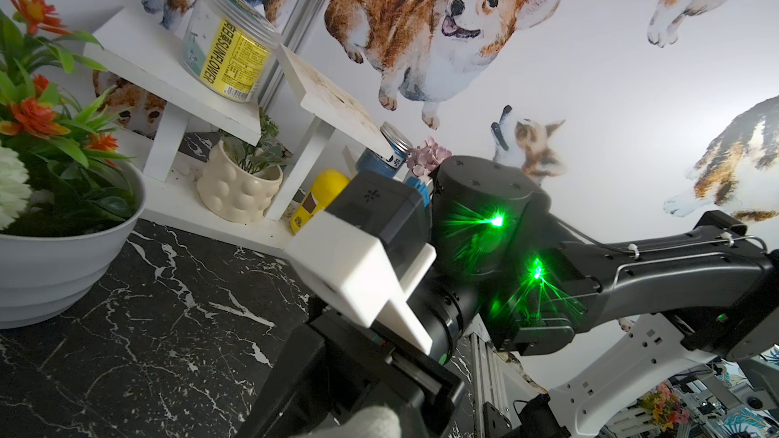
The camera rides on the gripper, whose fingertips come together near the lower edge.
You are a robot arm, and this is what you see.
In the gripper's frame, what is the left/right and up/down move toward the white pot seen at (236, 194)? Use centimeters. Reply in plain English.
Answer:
It's 23 centimetres left and 3 centimetres down in the gripper's frame.
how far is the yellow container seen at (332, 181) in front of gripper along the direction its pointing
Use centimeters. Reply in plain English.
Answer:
Close to 42 centimetres.
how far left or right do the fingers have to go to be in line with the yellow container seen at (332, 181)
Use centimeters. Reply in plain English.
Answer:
Maybe 11 centimetres left.
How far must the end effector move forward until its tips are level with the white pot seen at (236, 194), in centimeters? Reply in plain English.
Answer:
About 35 centimetres.
